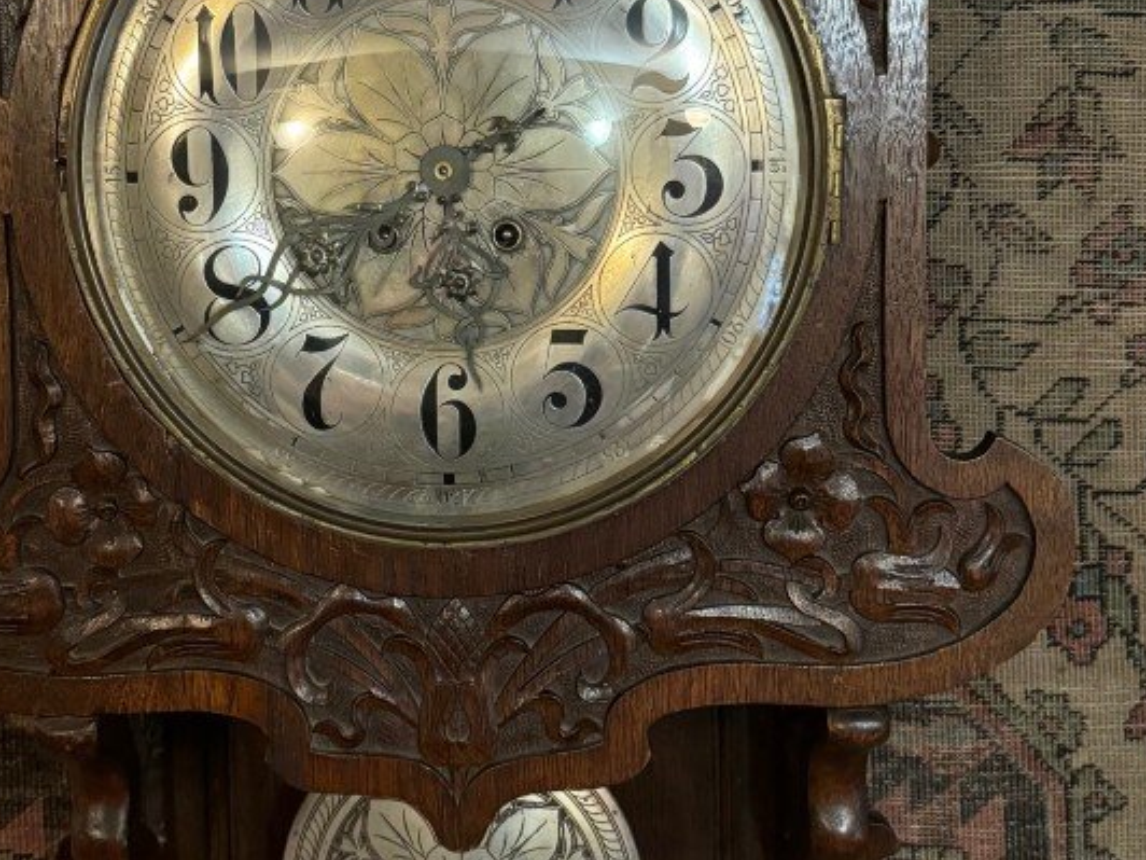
1. Tell me the distance from the camera to point (774,317). Give it in mm.
777 mm
2. Looking at this photo, what's the depth of the clock dial at (446,162)? Give it in mm.
776 mm
3. What's the depth of point (1004,223) in this frame? Give it in mm.
898 mm
4. distance camera point (729,815)
Give it in mm.
882 mm
5. What's the distance to point (694,578) from the camera position? Give it in mm.
776 mm
